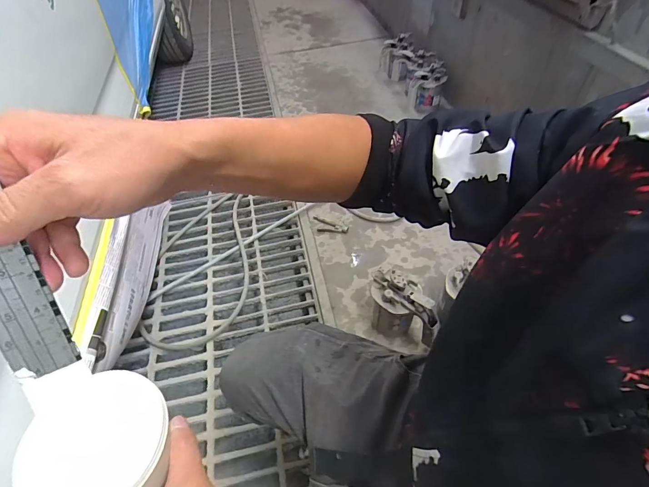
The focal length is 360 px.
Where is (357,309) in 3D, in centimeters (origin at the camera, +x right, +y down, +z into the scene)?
(9.0, 18.0, 98.2)

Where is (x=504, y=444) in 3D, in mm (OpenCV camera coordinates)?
(123, 138, 245)

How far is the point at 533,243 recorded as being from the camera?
236 millimetres

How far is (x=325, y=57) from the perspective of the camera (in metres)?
2.040

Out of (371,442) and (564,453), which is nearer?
(564,453)

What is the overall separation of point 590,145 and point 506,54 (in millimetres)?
1255

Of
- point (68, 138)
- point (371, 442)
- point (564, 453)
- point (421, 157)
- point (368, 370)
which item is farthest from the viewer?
point (368, 370)

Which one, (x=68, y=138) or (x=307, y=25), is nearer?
(x=68, y=138)

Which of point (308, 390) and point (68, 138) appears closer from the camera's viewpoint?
point (68, 138)

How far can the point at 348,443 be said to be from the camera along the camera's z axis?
0.500 meters

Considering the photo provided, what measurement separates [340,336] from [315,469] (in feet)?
0.647

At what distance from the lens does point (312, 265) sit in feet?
3.579

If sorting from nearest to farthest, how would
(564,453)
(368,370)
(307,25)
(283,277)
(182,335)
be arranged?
1. (564,453)
2. (368,370)
3. (182,335)
4. (283,277)
5. (307,25)

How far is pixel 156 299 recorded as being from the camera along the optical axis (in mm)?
1028

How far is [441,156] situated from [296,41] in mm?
2256

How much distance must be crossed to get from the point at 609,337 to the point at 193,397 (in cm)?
88.2

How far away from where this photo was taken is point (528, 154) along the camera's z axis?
10.14 inches

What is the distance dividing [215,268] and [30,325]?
91.7 centimetres

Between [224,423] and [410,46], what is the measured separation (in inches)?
72.38

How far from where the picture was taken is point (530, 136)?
0.260 m

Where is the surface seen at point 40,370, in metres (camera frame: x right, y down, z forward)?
(-0.170, 0.076, 0.214)

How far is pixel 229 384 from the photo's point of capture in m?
0.606

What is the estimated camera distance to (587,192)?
21.1 centimetres
